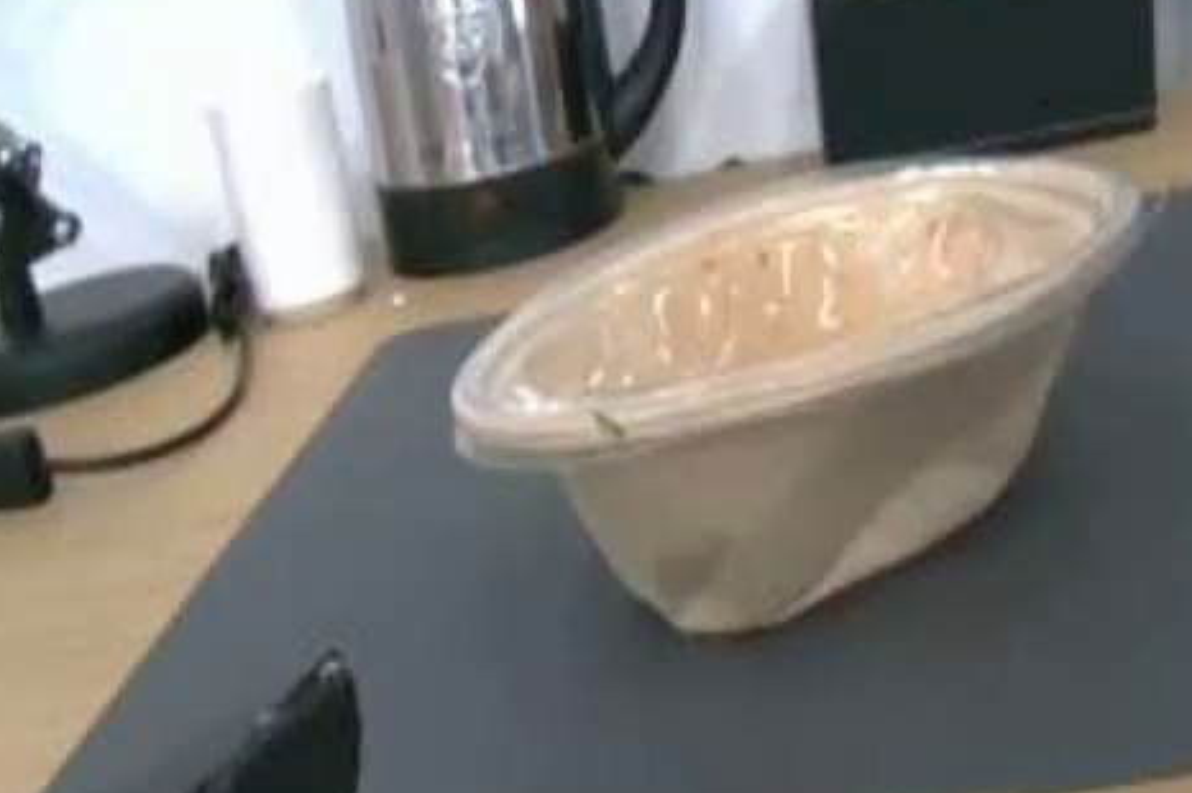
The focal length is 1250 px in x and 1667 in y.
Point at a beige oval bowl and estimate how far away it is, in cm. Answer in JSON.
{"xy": [776, 395], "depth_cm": 29.1}
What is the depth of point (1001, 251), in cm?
40.4
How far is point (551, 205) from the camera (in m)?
0.764
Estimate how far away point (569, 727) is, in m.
0.333
